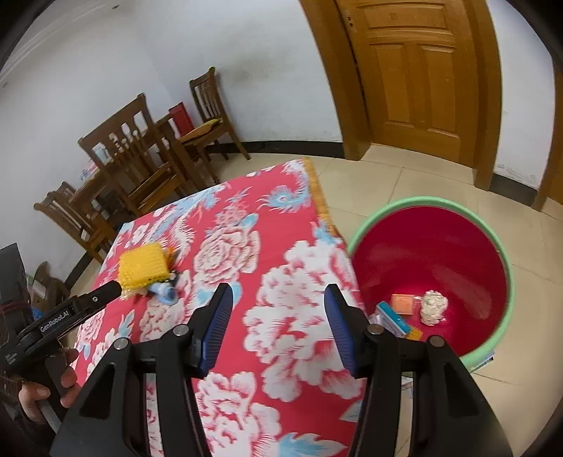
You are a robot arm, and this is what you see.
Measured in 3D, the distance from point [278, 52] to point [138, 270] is 1.434 m.
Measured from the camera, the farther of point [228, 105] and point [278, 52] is point [228, 105].
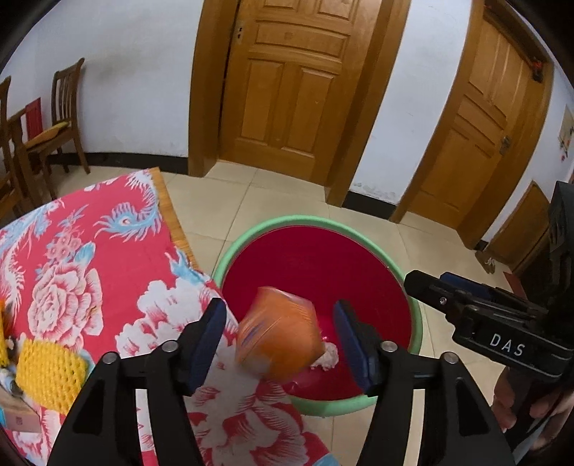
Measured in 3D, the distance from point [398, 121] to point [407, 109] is 0.091 m.
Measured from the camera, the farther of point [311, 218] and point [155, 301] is point [311, 218].
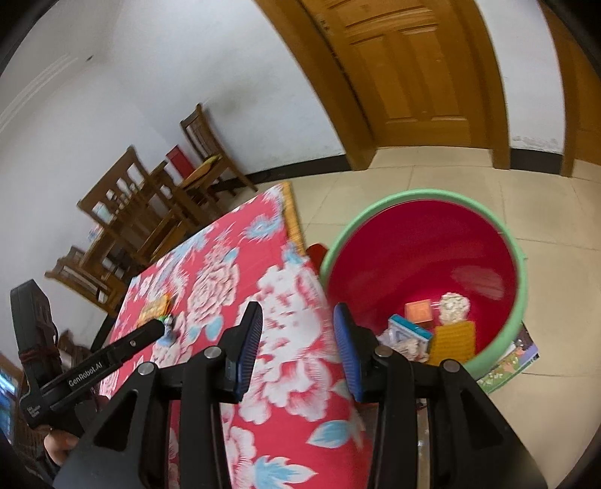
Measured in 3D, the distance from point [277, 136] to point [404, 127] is 0.867 m.
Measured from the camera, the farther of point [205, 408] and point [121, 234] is point [121, 234].
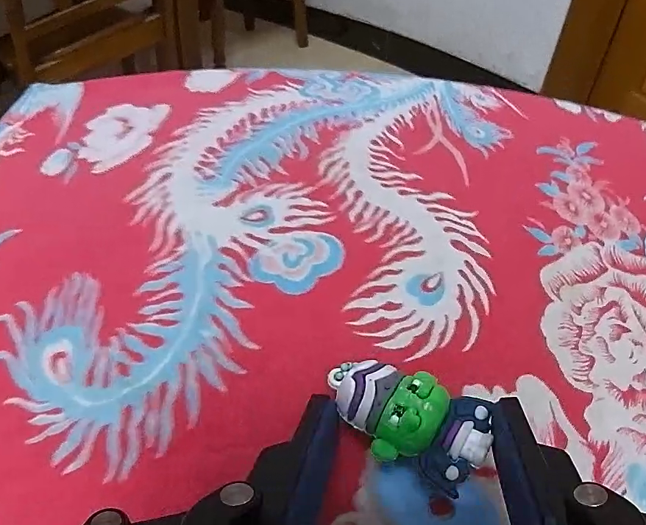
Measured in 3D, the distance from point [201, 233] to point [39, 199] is 0.111 m.
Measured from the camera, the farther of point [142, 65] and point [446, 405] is point [142, 65].
